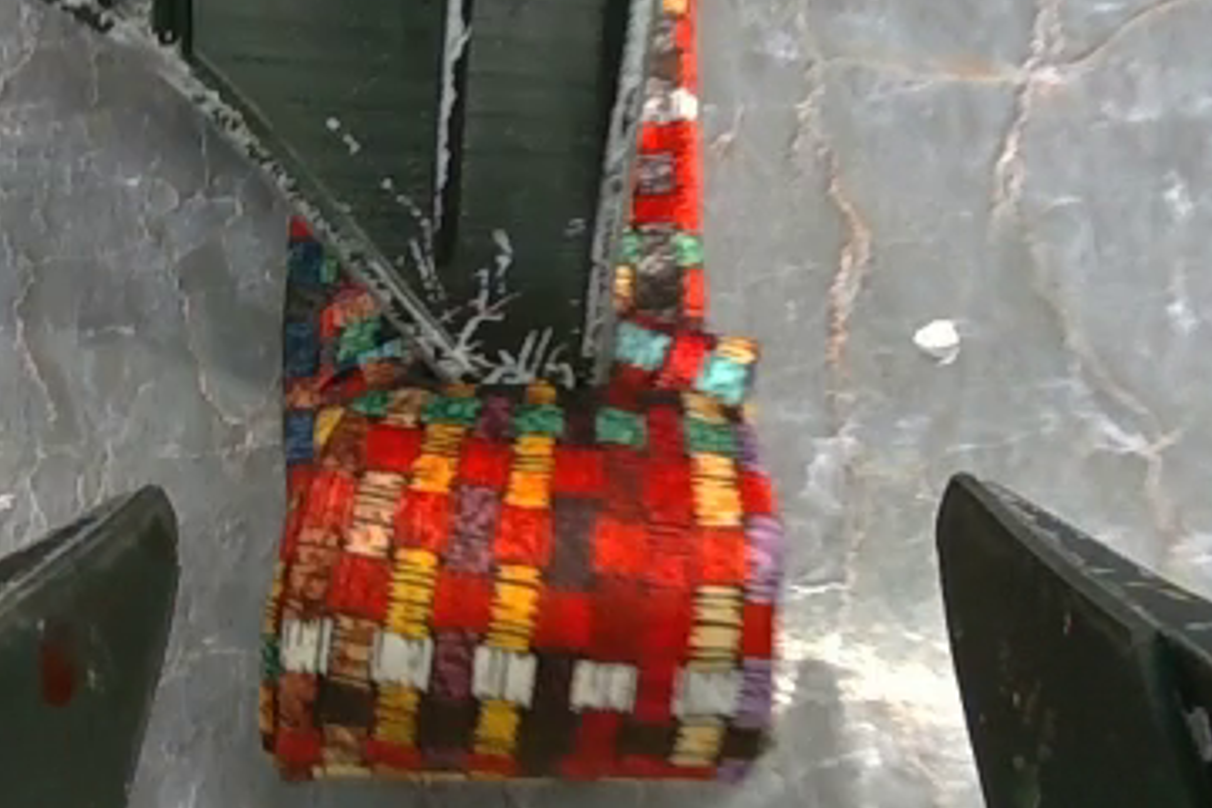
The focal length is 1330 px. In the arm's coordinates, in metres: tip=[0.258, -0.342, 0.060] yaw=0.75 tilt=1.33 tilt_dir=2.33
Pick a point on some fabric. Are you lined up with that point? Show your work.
Fabric: at (530, 577)
Going straight down, the gripper lands at: (560, 521)
Gap right in the image ≈ -0.003 m
Gap up in the image ≈ -0.006 m
Image right, in the arm's axes = (cos(yaw), sin(yaw)) = (cos(0.75), sin(0.75)) = (0.732, 0.682)
Image up, in the arm's axes = (-sin(yaw), cos(yaw)) = (-0.682, 0.732)
Move = gap right × image right + gap up × image up = -0.003 × (0.732, 0.682) + (-0.006) × (-0.682, 0.732) = (0.002, -0.006) m
Goal = tip + move = (0.258, -0.342) + (0.002, -0.006) = (0.260, -0.348) m
Length of the move = √(0.002² + (-0.006)²) = 0.006 m
Lined up (within 0.02 m)? 0.006 < 0.02, so yes
